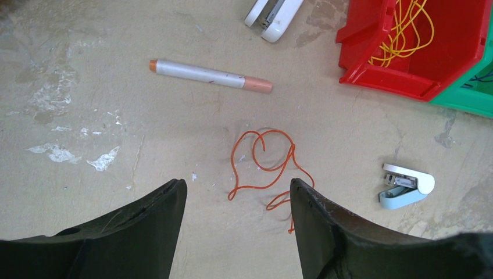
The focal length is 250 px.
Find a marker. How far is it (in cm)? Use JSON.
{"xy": [163, 67], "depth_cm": 23.5}
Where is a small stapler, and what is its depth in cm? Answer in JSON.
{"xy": [413, 182], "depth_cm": 31.0}
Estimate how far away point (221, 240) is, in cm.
27.7
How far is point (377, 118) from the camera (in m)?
0.314
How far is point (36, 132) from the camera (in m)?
0.223
